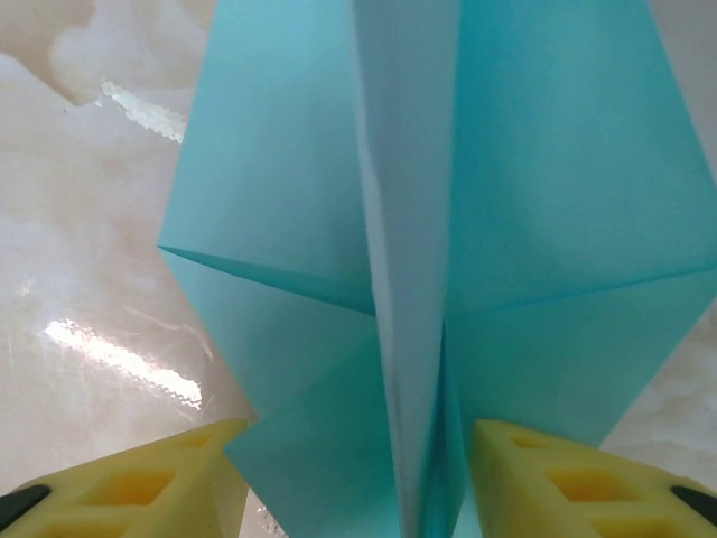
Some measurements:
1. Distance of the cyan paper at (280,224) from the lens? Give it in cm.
About 8.9 centimetres
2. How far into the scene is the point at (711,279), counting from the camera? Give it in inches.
About 3.5 inches
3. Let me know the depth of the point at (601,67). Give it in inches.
About 3.3 inches
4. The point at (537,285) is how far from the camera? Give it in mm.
About 90 millimetres
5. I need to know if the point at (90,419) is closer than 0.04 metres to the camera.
No
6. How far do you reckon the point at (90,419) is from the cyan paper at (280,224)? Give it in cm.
About 6.4 centimetres
